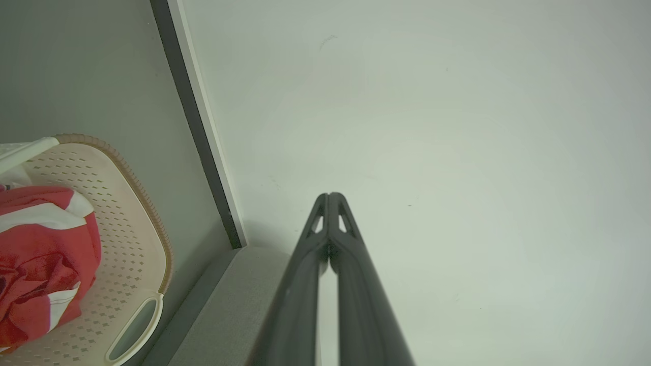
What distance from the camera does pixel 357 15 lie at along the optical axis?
44.1 cm

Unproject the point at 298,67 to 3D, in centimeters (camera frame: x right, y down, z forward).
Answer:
(-5.6, -26.6, 51.0)

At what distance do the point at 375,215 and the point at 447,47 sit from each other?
0.413m

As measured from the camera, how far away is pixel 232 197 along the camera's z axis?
777mm

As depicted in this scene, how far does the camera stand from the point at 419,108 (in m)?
0.541

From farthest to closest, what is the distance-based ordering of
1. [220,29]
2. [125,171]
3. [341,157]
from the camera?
[341,157]
[220,29]
[125,171]

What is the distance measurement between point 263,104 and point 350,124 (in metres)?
0.207

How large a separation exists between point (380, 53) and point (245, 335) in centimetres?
65.8

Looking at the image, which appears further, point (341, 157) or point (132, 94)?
point (341, 157)

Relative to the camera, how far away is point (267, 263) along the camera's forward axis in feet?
2.278

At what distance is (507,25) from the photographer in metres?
0.409

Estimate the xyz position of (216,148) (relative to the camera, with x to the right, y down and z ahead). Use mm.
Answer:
(-291, -124, 660)

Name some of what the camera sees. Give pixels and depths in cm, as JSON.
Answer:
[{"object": "grey seat", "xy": [229, 310], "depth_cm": 58.0}, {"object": "pale wall", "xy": [457, 127], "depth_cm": 53.5}, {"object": "cream perforated basket", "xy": [127, 218], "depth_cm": 39.6}]

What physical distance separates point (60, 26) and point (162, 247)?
37.2 centimetres

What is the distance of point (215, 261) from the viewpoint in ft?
2.255

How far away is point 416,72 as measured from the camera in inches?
19.56

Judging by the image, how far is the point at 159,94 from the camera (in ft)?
1.776

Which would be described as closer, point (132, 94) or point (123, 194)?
point (123, 194)
